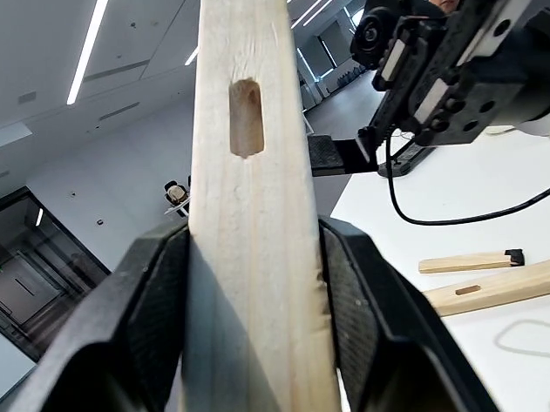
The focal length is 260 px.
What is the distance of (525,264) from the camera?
1.046 ft

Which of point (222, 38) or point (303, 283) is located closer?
point (303, 283)

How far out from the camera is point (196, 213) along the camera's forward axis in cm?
8.5

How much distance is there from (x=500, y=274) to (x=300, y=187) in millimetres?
337

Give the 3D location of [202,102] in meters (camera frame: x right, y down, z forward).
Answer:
(-0.028, -0.039, 0.102)

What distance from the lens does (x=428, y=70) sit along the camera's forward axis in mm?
152

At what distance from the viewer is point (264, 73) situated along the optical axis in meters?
0.107

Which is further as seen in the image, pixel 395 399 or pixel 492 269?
pixel 492 269

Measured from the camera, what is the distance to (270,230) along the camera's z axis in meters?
0.082

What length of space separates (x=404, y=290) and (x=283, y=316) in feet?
0.103

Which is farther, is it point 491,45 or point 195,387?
point 491,45

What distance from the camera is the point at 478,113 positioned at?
0.150 m

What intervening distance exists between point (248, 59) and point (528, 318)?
0.355 meters

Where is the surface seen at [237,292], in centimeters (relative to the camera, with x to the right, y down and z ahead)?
(-1.1, 2.4, 7.4)

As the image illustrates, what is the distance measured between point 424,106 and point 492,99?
0.105 feet

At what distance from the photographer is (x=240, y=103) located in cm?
10.7

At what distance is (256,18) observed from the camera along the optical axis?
0.374 feet

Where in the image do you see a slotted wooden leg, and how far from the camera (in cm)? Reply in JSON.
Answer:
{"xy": [250, 171], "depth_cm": 9.2}
